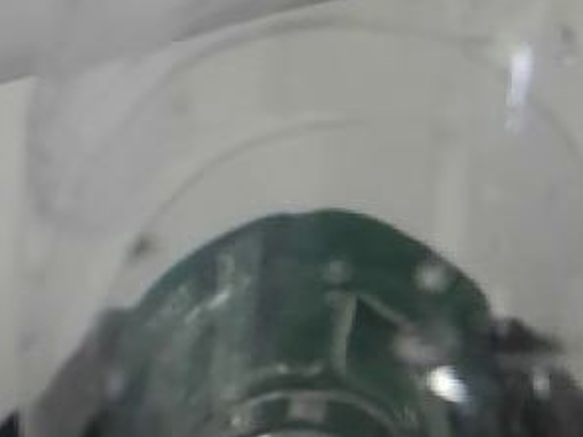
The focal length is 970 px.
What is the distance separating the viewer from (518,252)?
0.259 m

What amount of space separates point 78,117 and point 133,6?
0.153ft

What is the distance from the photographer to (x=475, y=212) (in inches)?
10.60

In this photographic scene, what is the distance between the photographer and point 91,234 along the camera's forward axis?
9.35 inches

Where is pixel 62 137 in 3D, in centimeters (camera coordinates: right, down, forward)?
(-6.3, -2.2, 26.7)

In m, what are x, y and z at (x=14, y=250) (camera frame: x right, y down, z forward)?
(-0.065, 0.007, 0.231)

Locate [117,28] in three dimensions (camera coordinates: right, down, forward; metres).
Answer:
(-0.054, -0.059, 0.297)

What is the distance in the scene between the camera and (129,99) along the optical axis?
0.284 m

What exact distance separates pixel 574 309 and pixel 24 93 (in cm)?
16.4

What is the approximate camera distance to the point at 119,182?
0.834 ft

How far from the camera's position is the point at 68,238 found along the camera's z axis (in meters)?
0.236

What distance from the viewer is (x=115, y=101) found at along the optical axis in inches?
11.14

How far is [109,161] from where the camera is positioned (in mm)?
261

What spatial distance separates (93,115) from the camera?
27.6 centimetres
